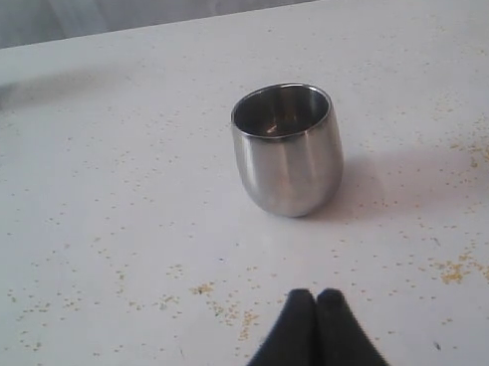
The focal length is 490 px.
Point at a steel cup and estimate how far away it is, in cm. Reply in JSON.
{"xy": [288, 162], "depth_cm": 31.2}
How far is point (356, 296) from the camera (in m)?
0.294
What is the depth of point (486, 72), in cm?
47.8
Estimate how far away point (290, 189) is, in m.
0.329
